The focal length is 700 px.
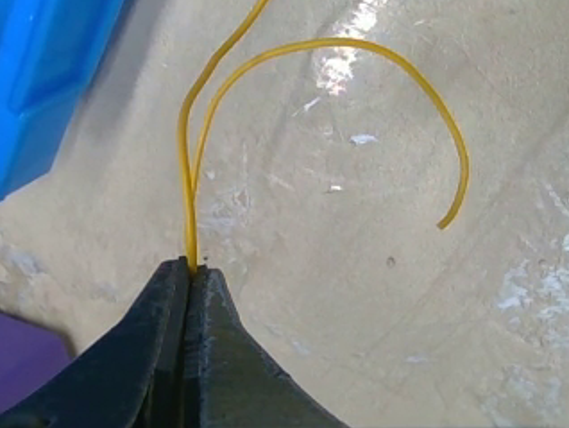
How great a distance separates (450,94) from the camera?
0.208 meters

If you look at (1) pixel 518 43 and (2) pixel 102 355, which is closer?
(2) pixel 102 355

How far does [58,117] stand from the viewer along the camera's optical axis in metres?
0.224

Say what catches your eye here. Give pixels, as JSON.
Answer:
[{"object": "yellow strand", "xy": [335, 43]}]

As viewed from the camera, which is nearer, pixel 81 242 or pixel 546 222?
pixel 546 222

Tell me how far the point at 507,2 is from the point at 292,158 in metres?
0.083

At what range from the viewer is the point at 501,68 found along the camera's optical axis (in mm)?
199

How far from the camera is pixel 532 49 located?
194mm

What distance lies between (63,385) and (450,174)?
0.158 meters

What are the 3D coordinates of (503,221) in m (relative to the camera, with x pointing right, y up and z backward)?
(0.066, -0.002, -0.218)

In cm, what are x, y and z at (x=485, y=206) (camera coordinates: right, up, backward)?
(6.1, 0.3, -21.8)

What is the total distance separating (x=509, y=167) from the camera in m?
0.210

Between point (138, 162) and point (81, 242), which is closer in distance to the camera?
point (138, 162)

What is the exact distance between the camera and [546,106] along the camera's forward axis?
199mm

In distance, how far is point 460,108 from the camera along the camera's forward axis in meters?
0.208

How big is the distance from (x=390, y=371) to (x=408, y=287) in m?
0.036

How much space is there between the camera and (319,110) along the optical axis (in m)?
0.225
